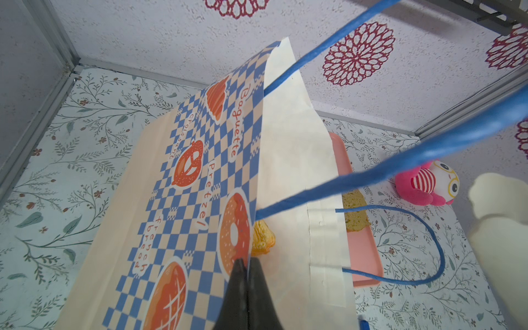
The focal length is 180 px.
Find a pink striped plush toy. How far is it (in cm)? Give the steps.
Location: (428, 184)
Edges: (399, 194), (458, 178)
Size in the image = sqrt((458 - 399)^2 + (194 - 178)^2) = 61 px
Real size ≈ 16.7 cm
Distance = focal length * real size / size in the image = 180 * 16.7 / 61 = 49.3 cm
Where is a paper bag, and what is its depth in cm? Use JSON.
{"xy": [239, 149], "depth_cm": 13.2}
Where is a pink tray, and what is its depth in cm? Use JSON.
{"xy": [365, 261], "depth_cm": 43.5}
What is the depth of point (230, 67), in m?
0.52
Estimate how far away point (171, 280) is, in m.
0.13
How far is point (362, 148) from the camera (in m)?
0.61
